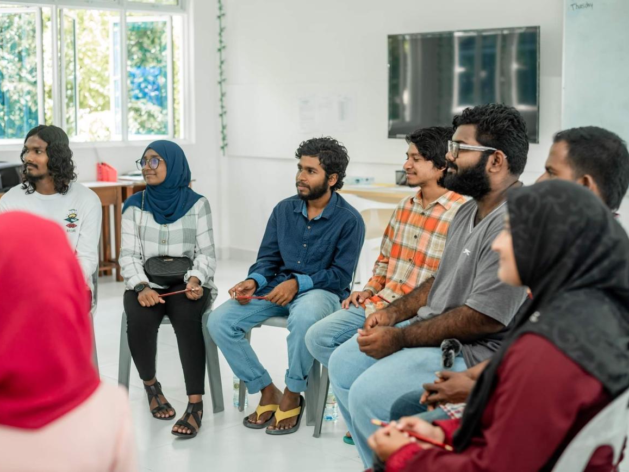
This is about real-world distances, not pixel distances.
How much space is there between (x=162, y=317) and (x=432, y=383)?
1716mm

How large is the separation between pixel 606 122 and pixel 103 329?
347 centimetres

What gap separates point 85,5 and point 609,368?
255 inches

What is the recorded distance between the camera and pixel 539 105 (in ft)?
17.9

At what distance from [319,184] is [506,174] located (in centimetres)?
119

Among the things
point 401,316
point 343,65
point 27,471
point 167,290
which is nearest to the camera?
point 27,471

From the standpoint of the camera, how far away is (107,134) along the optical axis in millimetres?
7286

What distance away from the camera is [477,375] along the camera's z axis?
217cm

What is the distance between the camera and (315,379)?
3.46m

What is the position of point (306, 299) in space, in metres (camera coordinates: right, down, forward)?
(-0.03, 0.27, 3.41)

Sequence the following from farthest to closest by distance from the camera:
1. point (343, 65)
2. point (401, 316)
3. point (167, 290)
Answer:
point (343, 65), point (167, 290), point (401, 316)

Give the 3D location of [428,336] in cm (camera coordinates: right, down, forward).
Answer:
(36, 32, 257)

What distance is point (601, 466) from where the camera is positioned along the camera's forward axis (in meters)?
1.59

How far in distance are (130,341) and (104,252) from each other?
3501 millimetres

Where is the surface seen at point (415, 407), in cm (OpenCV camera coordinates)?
(30, 50, 237)

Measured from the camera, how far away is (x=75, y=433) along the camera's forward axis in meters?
1.36

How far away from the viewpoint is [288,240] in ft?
11.9

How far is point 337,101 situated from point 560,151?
464 centimetres

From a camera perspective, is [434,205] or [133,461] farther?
[434,205]

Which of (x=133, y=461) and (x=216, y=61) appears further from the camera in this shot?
(x=216, y=61)

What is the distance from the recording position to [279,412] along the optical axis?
11.3 feet

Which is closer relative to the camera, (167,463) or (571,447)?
(571,447)

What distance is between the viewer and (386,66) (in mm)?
6358
